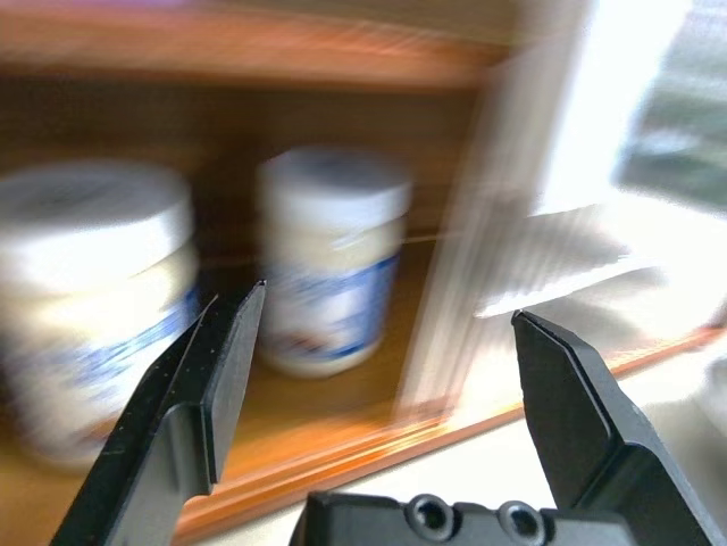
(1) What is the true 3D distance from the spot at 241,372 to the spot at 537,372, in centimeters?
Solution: 6.5 centimeters.
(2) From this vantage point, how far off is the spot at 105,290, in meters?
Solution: 0.152 meters.
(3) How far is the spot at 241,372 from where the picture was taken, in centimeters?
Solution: 9.0 centimeters.
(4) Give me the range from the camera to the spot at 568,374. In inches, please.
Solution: 3.4 inches.
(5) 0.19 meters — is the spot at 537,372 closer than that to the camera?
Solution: Yes.
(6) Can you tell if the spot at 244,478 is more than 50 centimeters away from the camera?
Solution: No.
